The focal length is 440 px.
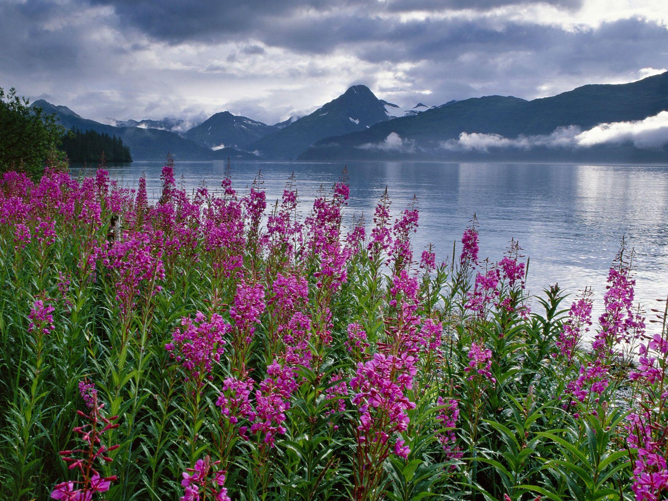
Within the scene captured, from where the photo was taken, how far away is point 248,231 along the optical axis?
982cm

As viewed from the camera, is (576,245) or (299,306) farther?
(576,245)

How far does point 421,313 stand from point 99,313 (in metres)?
5.08

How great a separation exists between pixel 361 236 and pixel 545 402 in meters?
5.71

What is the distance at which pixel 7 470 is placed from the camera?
392 cm

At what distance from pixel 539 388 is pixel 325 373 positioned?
10.1 feet

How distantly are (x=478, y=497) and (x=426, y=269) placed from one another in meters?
4.96

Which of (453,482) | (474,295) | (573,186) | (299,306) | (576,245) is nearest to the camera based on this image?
(453,482)

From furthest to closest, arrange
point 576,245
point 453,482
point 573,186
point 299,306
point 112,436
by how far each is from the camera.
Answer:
point 573,186 → point 576,245 → point 299,306 → point 453,482 → point 112,436

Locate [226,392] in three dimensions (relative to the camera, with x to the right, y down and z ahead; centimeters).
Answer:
(-84, 111, 340)

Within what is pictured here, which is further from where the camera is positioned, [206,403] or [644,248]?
[644,248]

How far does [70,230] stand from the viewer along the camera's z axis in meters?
9.23

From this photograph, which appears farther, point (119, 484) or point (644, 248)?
point (644, 248)

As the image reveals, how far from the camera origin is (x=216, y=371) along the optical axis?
16.2ft

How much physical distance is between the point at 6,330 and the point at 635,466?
6.27 m

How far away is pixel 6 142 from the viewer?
2209cm

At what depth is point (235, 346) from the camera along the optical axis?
11.6ft

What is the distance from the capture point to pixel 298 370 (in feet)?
12.3

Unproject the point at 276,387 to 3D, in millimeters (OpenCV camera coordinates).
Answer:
(-361, 862, 2736)

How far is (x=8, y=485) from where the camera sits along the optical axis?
142 inches

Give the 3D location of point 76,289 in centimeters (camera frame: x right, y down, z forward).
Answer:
(-342, 52, 576)

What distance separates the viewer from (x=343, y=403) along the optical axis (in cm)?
385

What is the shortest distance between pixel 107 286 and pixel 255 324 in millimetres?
2302
